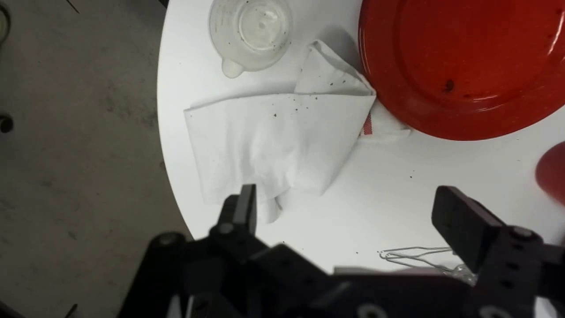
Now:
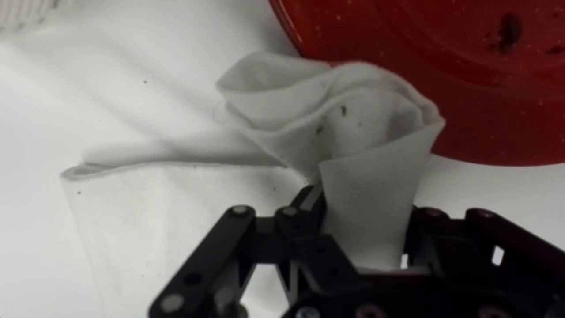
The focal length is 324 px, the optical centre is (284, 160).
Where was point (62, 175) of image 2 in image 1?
[245, 117]
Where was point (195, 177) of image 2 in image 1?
[307, 128]
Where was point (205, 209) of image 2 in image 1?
[307, 144]
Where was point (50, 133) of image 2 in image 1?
[248, 97]
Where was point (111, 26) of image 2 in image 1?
[292, 57]
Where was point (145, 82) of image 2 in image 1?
[298, 81]
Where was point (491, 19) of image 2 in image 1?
[443, 78]
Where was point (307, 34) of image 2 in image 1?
[374, 73]
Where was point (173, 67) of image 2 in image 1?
[312, 77]
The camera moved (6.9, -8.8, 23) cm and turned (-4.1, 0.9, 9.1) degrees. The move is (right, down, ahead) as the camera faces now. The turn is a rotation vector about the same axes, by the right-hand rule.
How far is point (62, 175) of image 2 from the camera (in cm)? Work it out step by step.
Same point in image 1: (245, 117)
Lens distortion: small
With the camera's turn undone = (245, 117) rotated by (4.1, -0.9, -9.1) degrees = (231, 100)
Disparity in x = 231 - 62 = 169 px
Pixels from centre = 231 - 284 = -53 px
Depth = (focal length * move right - pixels from centre * move ahead) / disparity = (324 * 6.9 - (-53) * 23) / 169 = (2235.6 - (-1219)) / 169 = 3454.6 / 169 = 20.4 cm
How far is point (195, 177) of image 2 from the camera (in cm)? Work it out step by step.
Same point in image 1: (307, 128)
Lens distortion: small
With the camera's turn undone = (307, 128) rotated by (4.1, -0.9, -9.1) degrees = (295, 102)
Disparity in x = 295 - 195 = 100 px
Pixels from centre = 295 - 284 = 11 px
Depth = (focal length * move right - pixels from centre * move ahead) / disparity = (324 * 6.9 - 11 * 23) / 100 = (2235.6 - 253) / 100 = 1982.6 / 100 = 19.8 cm
